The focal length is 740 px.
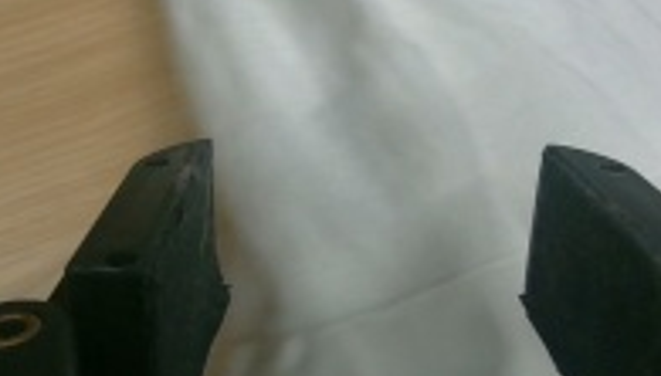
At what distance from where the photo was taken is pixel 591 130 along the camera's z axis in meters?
0.185

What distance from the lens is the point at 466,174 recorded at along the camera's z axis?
17.3 cm

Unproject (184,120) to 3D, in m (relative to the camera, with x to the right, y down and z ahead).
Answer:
(-0.035, -0.016, 0.175)

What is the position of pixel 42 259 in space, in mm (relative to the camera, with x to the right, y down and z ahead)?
(-61, 15, 154)

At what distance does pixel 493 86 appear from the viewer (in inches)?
7.44

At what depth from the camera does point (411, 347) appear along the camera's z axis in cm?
15.4

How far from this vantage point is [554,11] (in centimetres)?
20.3

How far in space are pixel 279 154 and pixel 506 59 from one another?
6.7 centimetres

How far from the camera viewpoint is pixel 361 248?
16.3 cm

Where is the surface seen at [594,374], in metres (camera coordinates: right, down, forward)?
(0.031, 0.022, 0.087)

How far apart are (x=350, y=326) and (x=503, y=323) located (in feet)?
0.107

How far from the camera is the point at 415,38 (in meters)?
0.194

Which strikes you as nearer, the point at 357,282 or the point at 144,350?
the point at 144,350

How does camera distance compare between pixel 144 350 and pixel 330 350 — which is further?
pixel 330 350

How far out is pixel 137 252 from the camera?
7.6 centimetres

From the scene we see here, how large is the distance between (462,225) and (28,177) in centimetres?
9.8

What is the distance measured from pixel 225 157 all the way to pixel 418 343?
0.060 m

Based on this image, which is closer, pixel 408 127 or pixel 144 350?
pixel 144 350

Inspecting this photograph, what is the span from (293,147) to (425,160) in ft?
0.102

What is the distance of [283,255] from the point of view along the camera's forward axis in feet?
0.522
